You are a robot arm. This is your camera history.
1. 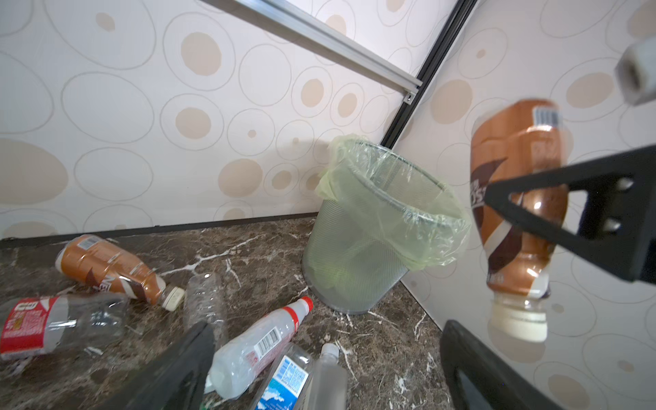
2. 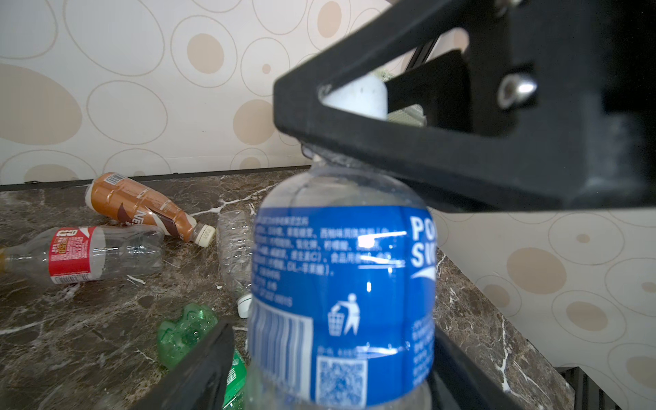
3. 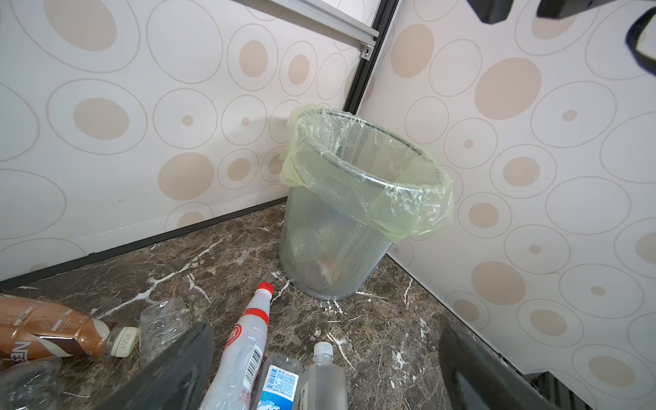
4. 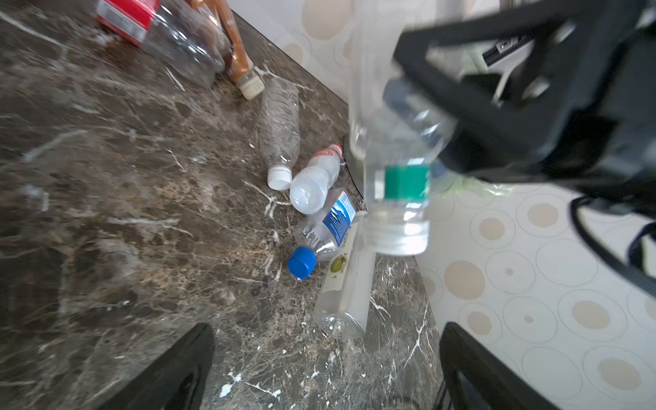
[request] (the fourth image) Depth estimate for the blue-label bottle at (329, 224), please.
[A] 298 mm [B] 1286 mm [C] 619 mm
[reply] A
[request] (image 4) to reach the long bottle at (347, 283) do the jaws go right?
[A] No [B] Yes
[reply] B
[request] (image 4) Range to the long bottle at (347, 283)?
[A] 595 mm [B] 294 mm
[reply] B
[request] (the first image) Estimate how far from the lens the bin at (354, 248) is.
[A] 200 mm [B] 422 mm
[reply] B
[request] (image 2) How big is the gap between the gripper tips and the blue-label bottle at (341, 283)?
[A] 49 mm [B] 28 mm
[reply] A
